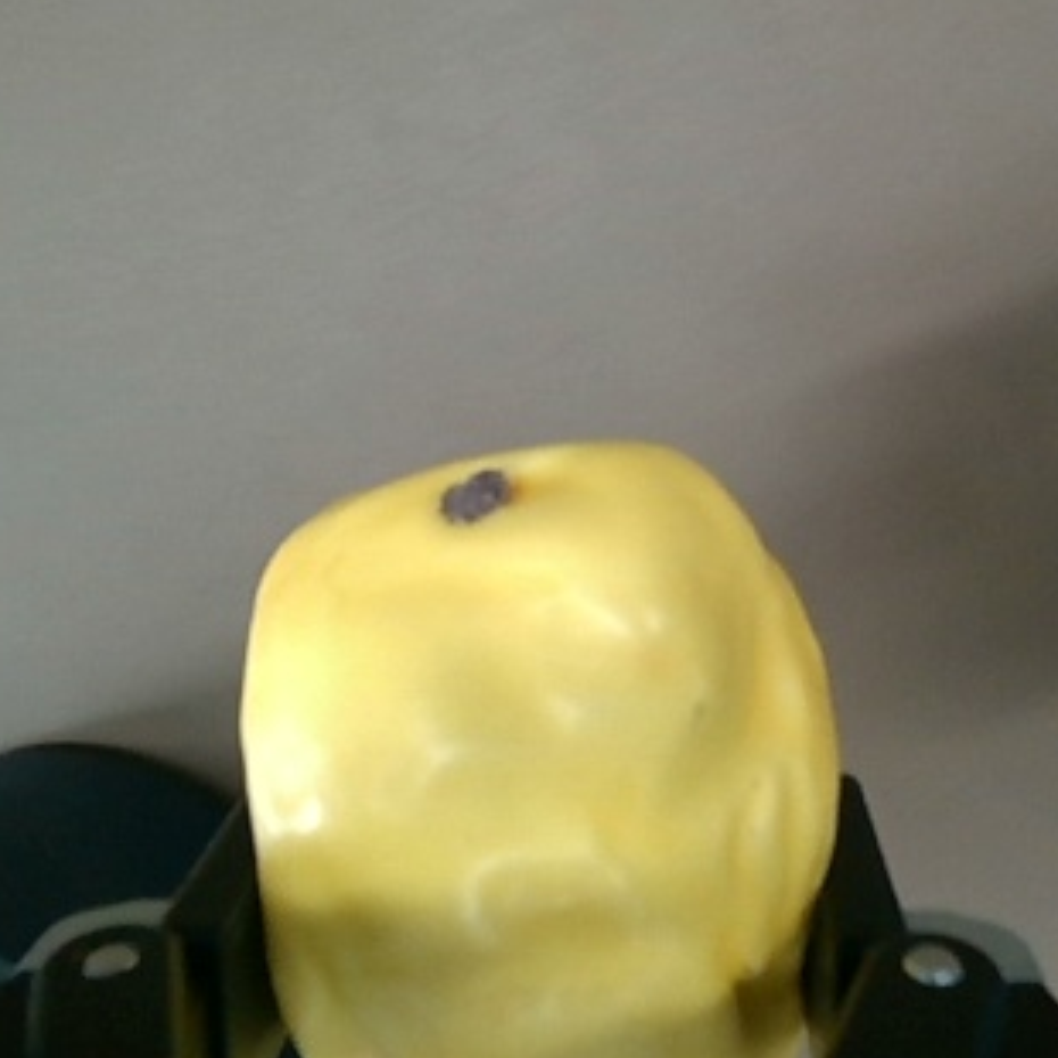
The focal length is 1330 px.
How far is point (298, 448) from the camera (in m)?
0.32
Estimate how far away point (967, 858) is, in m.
0.30
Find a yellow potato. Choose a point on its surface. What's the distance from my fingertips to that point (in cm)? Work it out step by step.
Where the fingertips would meet: at (566, 837), depth ~ 16.4 cm
Yellow potato: at (544, 762), depth ~ 11.2 cm
Ahead = object depth - fingertip depth = 11.2 - 16.4 = -5.2 cm
Right of the fingertips ~ 0.2 cm
Down from the fingertips ~ -2.5 cm
Total distance = sqrt(ahead**2 + right**2 + down**2) = sqrt((-5.2)**2 + 0.2**2 + (-2.5)**2) = 5.8 cm
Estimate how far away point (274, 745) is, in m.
0.12
